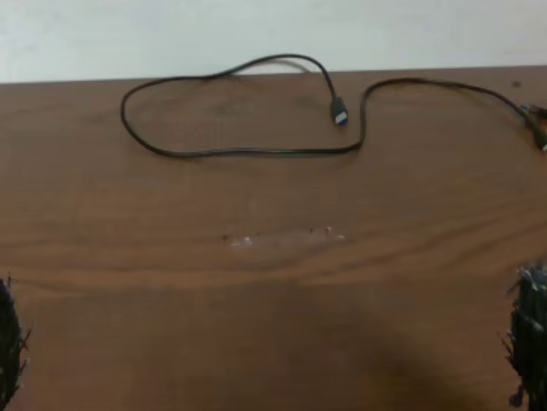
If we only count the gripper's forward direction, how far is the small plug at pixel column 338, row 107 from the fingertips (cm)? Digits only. 42.3
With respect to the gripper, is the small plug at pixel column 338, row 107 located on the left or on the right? right
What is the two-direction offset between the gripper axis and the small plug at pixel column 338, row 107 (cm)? 8.3 right; 10.6 down
